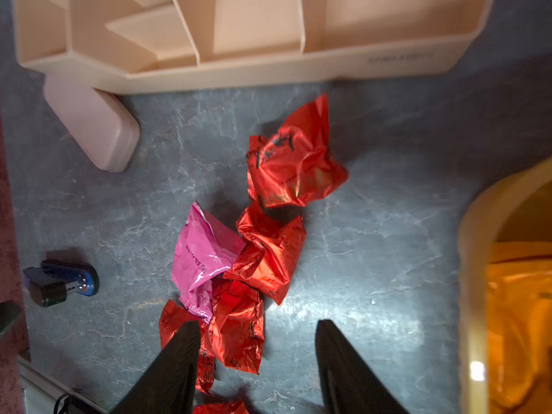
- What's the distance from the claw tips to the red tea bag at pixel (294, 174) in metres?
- 0.098 m
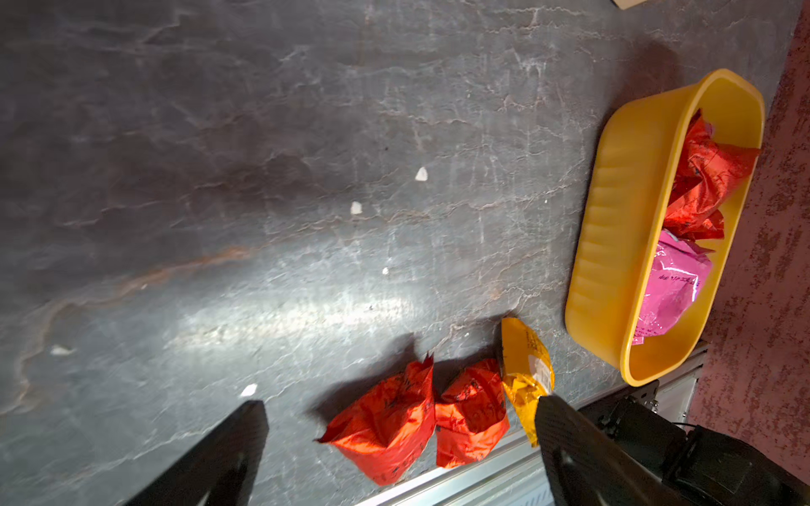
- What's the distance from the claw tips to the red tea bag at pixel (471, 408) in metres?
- 0.138 m
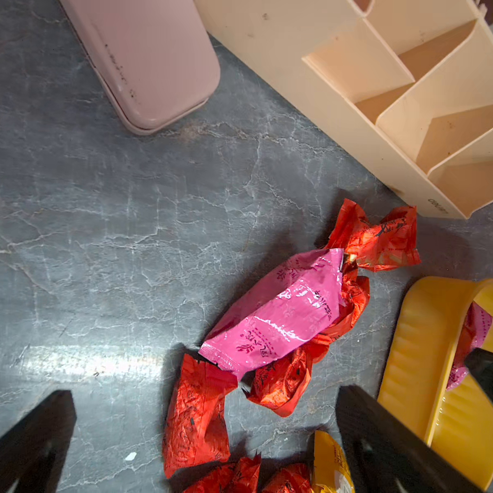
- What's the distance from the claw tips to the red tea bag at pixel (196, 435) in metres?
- 0.135 m
